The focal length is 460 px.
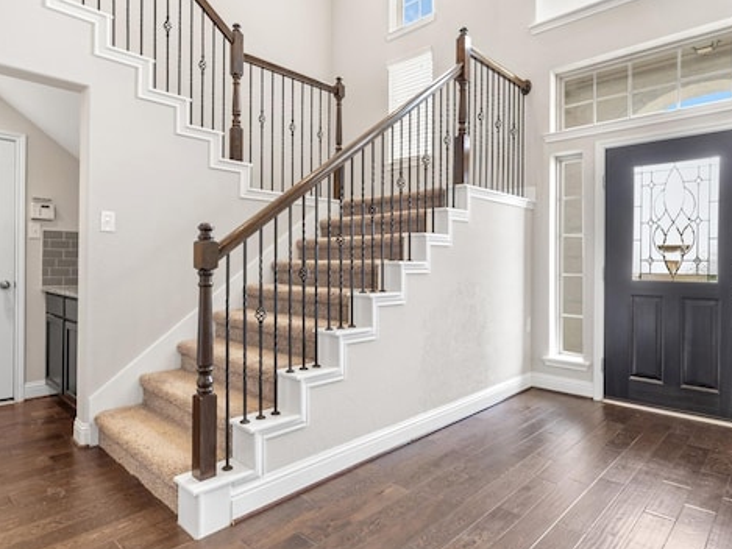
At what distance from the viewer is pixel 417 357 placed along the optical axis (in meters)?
2.88

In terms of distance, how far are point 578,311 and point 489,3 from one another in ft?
9.50

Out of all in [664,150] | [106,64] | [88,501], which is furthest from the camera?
[664,150]

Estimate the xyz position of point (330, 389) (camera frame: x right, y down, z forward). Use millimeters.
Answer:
(-187, 584, 2334)

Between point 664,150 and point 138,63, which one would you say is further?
point 664,150

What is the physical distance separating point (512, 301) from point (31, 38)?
3630mm

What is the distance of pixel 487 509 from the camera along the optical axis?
2083 millimetres

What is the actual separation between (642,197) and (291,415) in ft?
10.1

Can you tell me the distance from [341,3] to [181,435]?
5.20m

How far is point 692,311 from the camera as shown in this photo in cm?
337

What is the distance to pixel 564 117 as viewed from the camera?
403 centimetres

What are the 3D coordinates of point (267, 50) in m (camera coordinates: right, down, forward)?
(-1.06, -2.38, 4.89)

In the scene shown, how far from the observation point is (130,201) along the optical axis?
2.81 metres

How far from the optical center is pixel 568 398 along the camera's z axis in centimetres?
377

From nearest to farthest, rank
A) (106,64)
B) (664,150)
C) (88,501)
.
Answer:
(88,501), (106,64), (664,150)

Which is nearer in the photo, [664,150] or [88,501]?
[88,501]

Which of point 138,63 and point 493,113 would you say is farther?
point 493,113

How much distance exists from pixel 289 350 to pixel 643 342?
2.71 metres

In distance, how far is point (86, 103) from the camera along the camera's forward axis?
262cm

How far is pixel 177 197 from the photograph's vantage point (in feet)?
9.98

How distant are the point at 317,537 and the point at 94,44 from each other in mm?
2884

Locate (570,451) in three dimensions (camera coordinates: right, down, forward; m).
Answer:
(1.18, 1.03, 2.73)

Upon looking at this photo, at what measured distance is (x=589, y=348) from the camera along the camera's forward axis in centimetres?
380
